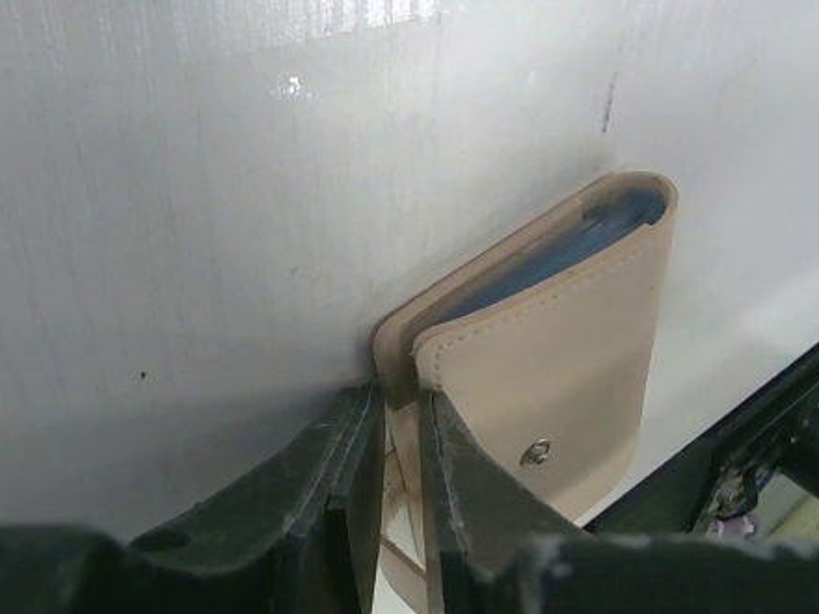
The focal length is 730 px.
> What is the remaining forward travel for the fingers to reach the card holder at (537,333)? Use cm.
1.2
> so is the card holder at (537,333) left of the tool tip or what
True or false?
false
